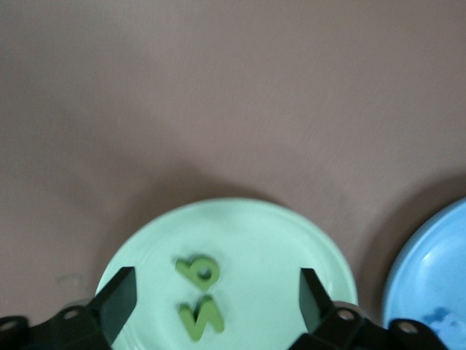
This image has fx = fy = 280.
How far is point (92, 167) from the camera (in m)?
0.21
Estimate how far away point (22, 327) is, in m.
0.10
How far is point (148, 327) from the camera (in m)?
0.23
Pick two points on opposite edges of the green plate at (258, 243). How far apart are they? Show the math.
Real span ≈ 17.6 cm
Edges: (103, 274), (351, 274)
Span in the image = 351 - 103 = 248 px
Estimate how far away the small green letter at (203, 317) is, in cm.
22.6
